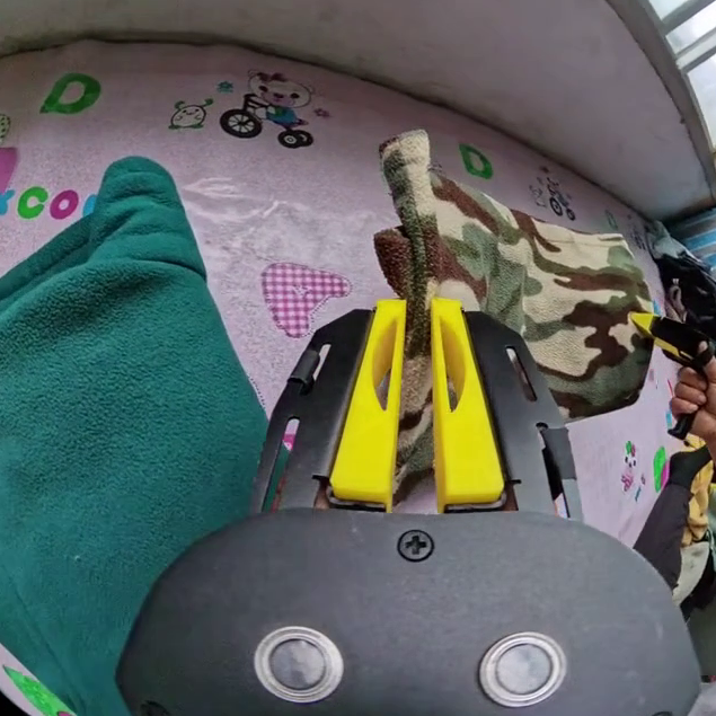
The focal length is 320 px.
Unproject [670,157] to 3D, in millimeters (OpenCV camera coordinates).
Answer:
(1175, -722, 639)

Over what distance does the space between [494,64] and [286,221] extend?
62.0 centimetres

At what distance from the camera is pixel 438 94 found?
57.3cm

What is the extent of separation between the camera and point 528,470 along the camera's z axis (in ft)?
0.213

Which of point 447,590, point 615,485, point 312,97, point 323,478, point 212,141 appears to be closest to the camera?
point 447,590

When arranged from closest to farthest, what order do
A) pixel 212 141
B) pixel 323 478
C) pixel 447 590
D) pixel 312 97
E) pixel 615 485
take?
1. pixel 447 590
2. pixel 323 478
3. pixel 212 141
4. pixel 312 97
5. pixel 615 485

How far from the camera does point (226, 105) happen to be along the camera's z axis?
1.310 feet

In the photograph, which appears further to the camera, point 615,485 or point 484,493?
point 615,485

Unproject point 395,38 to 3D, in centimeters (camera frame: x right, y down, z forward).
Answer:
(4.9, -64.0, 42.7)

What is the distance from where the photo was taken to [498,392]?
0.082m

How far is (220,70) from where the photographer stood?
405 millimetres

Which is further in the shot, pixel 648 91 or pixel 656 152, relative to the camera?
pixel 656 152

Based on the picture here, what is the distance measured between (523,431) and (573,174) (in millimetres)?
1232

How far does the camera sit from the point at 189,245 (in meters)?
0.227

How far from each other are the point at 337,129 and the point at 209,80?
26.3cm

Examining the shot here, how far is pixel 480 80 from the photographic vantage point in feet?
1.703

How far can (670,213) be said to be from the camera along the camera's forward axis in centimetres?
100.9

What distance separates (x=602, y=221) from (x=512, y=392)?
122.1cm

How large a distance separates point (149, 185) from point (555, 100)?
0.937 meters

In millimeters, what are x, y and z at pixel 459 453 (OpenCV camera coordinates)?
(23, 23, 72)

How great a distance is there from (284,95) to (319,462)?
2.093 ft

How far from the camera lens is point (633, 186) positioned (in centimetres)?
85.6

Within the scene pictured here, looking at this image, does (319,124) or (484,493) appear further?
(319,124)
